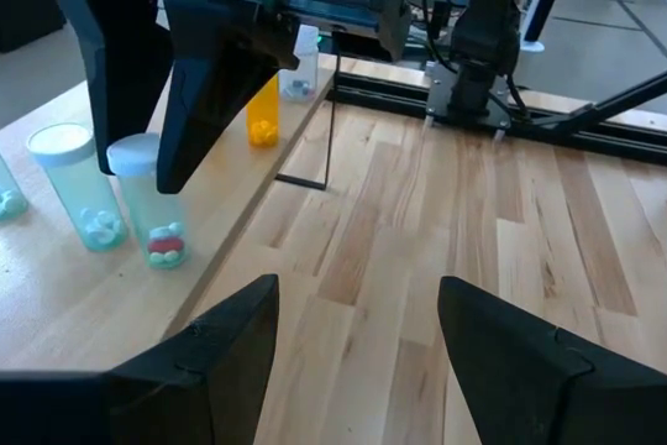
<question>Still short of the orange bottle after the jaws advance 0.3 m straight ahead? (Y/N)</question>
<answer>N</answer>
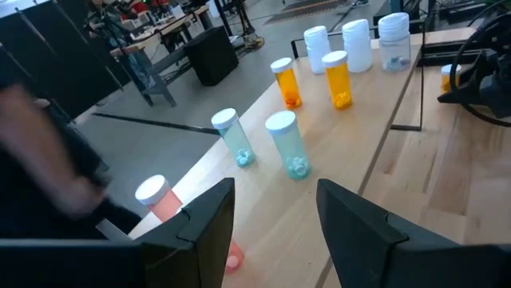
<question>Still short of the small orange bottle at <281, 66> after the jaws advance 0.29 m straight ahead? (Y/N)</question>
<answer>N</answer>
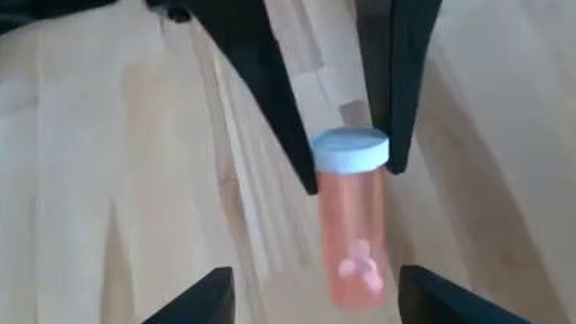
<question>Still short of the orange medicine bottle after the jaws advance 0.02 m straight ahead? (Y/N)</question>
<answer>Y</answer>
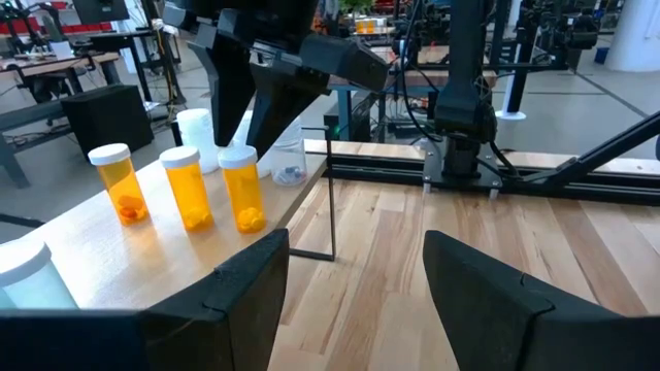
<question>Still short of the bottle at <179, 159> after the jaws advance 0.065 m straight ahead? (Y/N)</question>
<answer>Y</answer>
